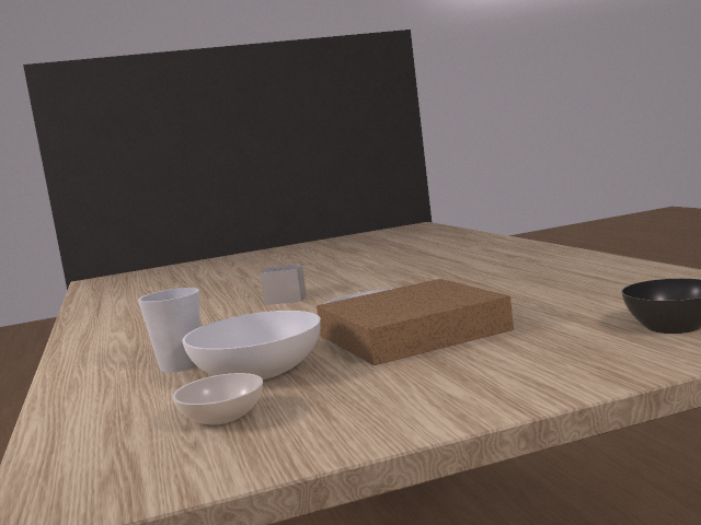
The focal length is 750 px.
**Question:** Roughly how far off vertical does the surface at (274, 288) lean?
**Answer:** 0°.

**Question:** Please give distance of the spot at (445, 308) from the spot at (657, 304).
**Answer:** 0.23 m.

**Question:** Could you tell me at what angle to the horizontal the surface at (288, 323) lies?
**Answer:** 70°.

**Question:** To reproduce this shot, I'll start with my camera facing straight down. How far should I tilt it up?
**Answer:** 81°.

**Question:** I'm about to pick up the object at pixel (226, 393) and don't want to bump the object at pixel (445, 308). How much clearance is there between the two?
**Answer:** 0.14 m.

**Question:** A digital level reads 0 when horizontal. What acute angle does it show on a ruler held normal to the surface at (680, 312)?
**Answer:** 22°.

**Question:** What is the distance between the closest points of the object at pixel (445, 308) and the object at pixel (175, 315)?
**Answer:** 0.15 m.

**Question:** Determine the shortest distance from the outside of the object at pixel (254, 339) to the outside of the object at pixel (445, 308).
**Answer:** 0.03 m.

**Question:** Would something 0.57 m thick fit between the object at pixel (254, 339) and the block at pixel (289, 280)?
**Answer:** No.

